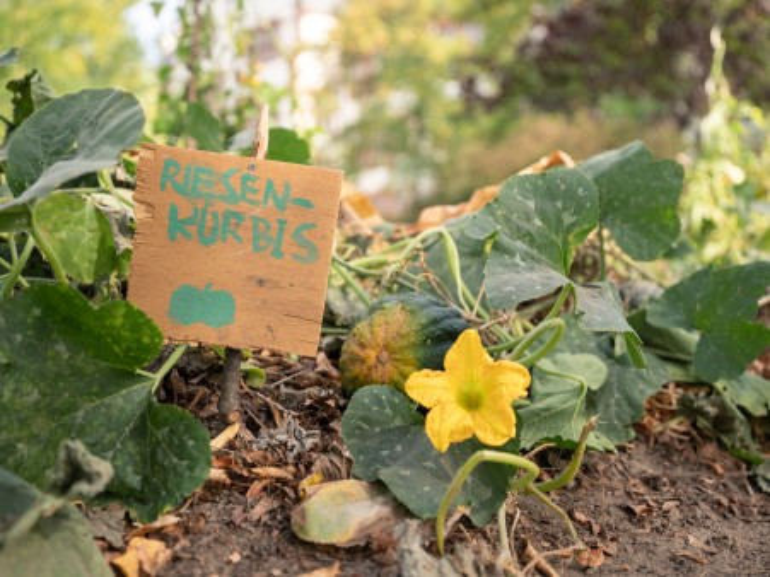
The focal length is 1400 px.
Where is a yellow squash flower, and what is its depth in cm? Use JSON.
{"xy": [470, 395], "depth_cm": 144.8}
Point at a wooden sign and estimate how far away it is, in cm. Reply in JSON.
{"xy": [233, 248], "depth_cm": 150.6}
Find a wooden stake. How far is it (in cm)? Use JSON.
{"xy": [234, 354], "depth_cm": 155.0}
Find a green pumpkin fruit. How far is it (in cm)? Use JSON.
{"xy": [398, 340], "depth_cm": 162.9}
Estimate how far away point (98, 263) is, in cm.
162.1
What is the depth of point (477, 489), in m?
1.45
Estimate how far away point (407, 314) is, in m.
1.64
